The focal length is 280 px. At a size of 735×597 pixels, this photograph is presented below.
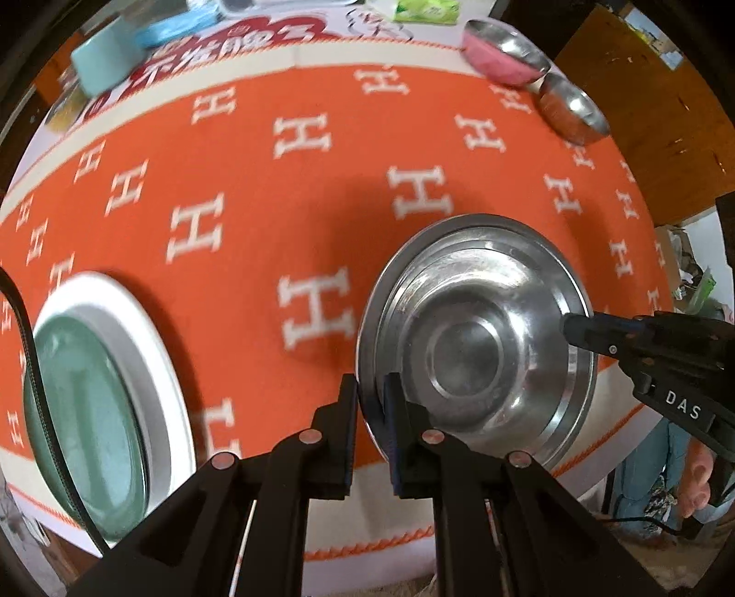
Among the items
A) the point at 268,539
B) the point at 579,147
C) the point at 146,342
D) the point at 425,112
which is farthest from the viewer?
the point at 579,147

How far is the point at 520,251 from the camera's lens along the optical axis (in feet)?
0.490

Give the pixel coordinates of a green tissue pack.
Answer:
[426, 9]

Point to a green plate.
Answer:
(82, 404)

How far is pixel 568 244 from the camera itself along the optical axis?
8.64 inches

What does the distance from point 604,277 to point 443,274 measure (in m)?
0.222

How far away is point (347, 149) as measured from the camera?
7.98 inches

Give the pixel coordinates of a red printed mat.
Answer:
(220, 60)

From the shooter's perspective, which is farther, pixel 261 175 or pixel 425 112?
pixel 425 112

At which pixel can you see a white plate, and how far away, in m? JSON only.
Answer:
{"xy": [152, 348], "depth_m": 0.143}

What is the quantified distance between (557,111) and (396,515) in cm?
44.0

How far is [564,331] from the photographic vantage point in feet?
0.485

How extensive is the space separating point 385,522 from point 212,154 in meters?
0.319

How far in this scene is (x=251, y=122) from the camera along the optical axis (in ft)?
0.646

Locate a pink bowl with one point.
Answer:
(494, 69)

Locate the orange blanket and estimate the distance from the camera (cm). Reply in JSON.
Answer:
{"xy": [285, 183], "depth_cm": 19.1}

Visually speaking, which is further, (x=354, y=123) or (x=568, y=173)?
(x=568, y=173)

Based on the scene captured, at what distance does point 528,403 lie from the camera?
159 mm

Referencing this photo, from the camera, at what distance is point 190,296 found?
169 mm

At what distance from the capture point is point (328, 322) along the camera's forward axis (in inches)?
7.04

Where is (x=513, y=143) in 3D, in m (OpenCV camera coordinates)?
(0.158, -0.180, 0.233)

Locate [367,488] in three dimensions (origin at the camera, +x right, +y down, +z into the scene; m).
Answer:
(0.001, 0.119, 0.164)

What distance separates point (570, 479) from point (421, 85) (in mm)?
432
